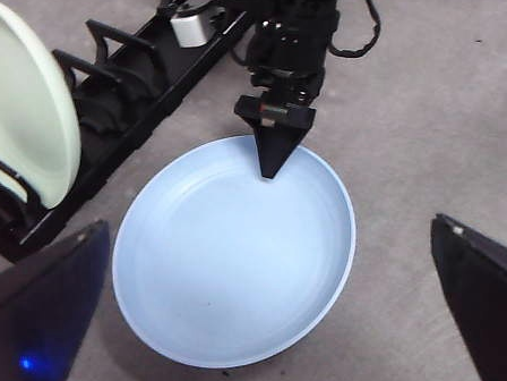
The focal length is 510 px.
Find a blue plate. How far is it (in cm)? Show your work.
Pixel: (234, 254)
Opposite edges: (208, 367), (255, 153)
Size in pixels = √((255 − 208)² + (367 − 153)²) = 219 px
Physical size ≈ 18.4 cm
Depth = focal length × physical size ÷ size in pixels = 510 × 18.4 ÷ 219 = 42.8 cm
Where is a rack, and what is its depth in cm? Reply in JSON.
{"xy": [115, 100], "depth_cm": 53.7}
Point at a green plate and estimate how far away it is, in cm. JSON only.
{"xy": [8, 107], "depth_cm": 48.7}
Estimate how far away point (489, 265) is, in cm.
10.4
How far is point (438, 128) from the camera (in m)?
0.466
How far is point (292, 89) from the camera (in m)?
0.403
